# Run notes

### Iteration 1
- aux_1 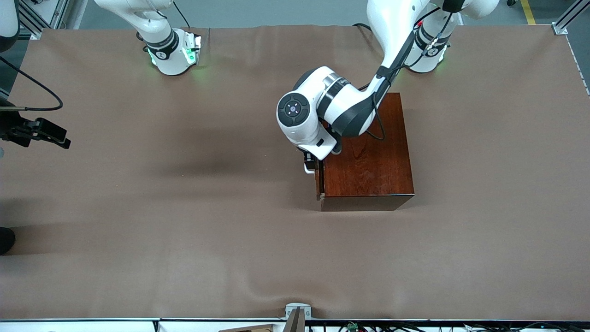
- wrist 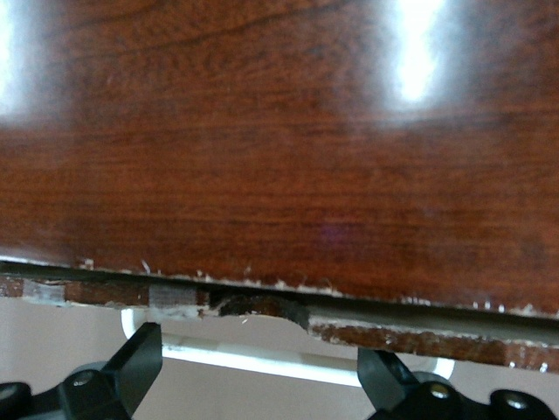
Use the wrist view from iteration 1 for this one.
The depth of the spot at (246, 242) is 10.9 centimetres.

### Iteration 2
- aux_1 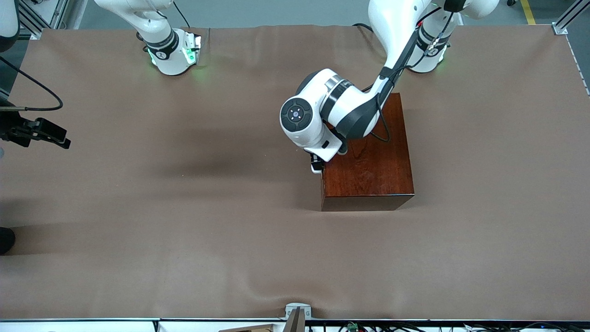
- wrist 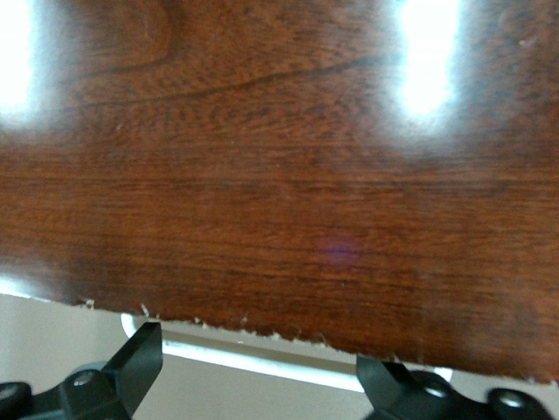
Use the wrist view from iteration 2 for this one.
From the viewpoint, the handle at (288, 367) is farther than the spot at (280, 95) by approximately 5.5 centimetres.
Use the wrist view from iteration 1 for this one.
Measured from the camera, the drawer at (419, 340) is 10.1 centimetres away.
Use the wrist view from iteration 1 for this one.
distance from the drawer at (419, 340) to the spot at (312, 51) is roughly 9.4 centimetres
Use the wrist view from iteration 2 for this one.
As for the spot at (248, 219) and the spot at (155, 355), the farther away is the spot at (155, 355).
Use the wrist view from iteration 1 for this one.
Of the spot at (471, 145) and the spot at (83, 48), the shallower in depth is the spot at (471, 145).
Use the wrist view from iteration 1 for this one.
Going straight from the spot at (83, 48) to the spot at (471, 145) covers 13.4 centimetres.
